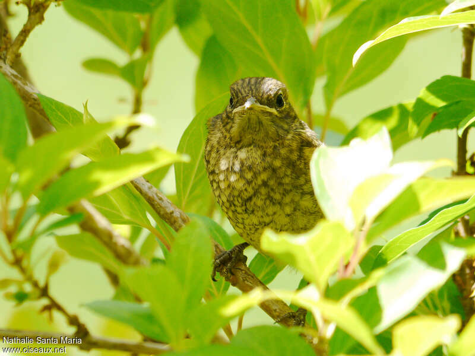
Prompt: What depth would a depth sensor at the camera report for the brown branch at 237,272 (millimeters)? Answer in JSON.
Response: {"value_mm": 368}

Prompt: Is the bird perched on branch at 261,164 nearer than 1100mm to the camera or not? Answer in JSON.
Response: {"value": true}

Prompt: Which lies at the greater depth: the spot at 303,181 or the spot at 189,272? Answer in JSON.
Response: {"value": "spot at 303,181"}

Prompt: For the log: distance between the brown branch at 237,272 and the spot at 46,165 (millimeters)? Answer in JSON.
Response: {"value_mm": 138}

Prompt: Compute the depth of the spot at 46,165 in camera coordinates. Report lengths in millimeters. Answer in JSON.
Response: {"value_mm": 254}

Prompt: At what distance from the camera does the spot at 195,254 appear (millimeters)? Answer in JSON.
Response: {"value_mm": 269}

